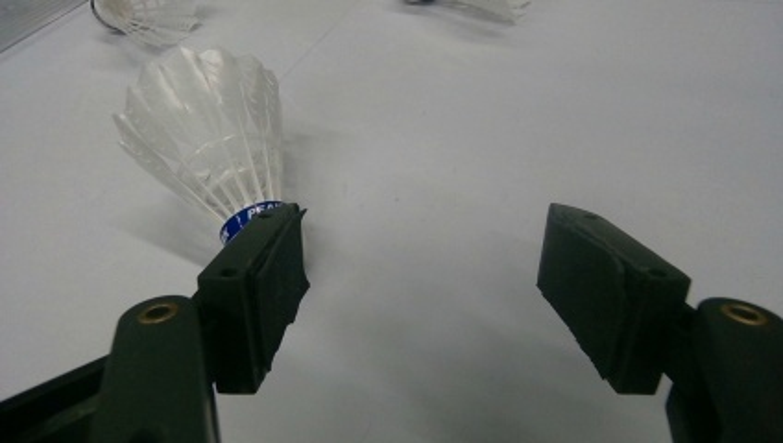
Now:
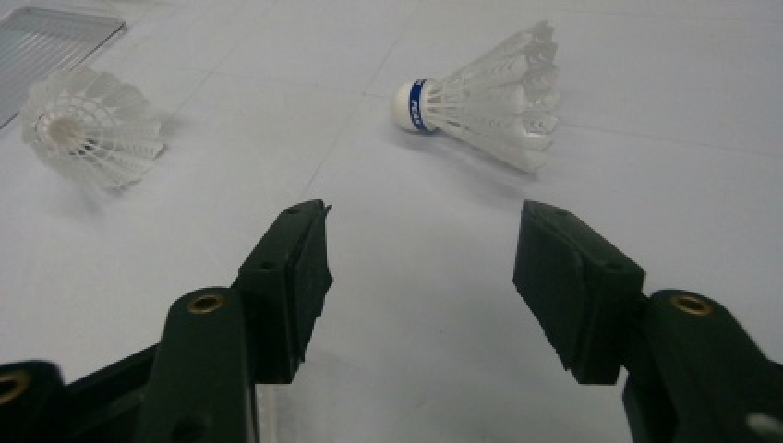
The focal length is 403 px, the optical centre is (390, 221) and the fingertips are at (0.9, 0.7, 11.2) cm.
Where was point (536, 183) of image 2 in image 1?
[514, 27]
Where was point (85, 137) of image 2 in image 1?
[131, 16]
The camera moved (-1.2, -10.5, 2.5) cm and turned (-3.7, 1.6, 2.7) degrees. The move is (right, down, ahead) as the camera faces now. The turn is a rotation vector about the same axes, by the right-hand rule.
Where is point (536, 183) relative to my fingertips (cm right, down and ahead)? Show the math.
Same point in image 1: (514, 27)
Lens distortion: small
With the camera's turn undone = (514, 27) rotated by (3.7, -1.6, -2.7) degrees = (496, -10)
Shift in y = -10 - 183 = -193 px
Pixels from centre = -10 - 221 = -231 px
Depth = (focal length × move down - pixels from centre × move ahead) / shift = (403 × (-10.5) - (-231) × 2.5) / (-193) = (-4231.5 - (-577.5)) / (-193) = -3654 / (-193) = 18.9 cm
Right of the camera = (x - centre x) × depth / focal length = (536 - 390) × 18.9 / 403 = 6.8 cm
Down from the camera = (y - centre y) × depth / focal length = (183 - 221) × 18.9 / 403 = -1.8 cm
Offset = (right, down, depth) - fingertips = (6.8, -1.8, 18.9) - (0.9, 0.7, 11.2) = (5.9, -2.5, 7.7) cm
Would closing now pinch that exact spot? no
